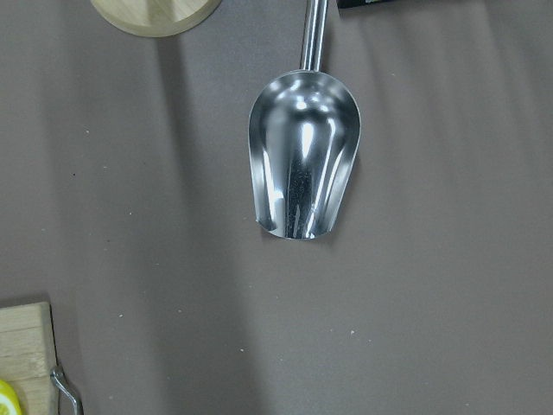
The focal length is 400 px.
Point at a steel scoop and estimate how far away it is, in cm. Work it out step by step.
Position in the image: (303, 163)
Endpoints: (249, 119), (359, 119)
Size in pixels = 359 - 249 = 110 px
Physical size ~ 9.6 cm
Depth = focal length * physical size / size in pixels = 400 * 9.6 / 110 = 34.9 cm
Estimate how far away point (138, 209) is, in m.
0.384
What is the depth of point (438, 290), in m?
0.370
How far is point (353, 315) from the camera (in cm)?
37.1
